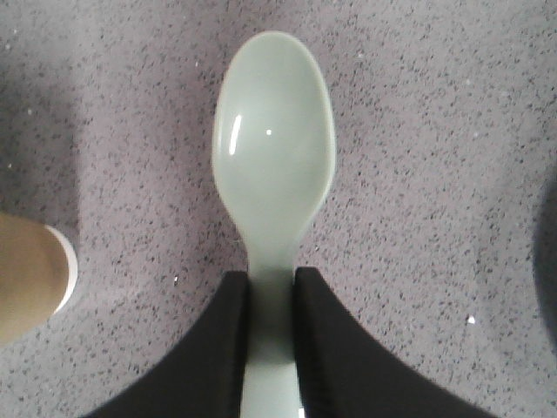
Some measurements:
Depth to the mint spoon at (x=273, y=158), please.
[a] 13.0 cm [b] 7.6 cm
a
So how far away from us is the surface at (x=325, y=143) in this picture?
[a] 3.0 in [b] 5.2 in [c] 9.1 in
b
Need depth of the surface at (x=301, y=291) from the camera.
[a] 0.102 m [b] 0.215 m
a
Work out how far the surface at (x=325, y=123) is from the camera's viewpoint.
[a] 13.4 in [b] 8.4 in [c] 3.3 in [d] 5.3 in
d
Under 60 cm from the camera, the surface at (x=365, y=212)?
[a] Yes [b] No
a
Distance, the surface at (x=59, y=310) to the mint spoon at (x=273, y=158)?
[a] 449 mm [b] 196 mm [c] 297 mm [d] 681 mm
b
